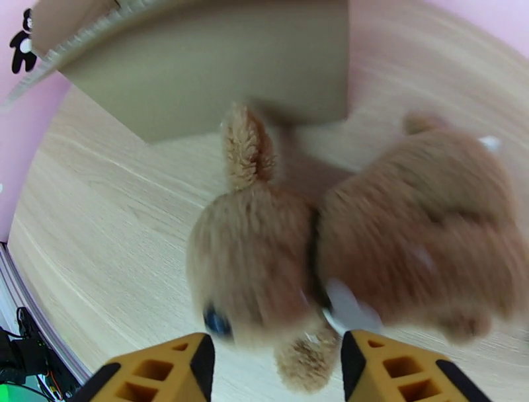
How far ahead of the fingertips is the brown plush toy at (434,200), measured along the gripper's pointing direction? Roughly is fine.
6 cm.
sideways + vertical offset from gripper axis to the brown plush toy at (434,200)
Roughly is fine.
Right: 8 cm, up: 3 cm.
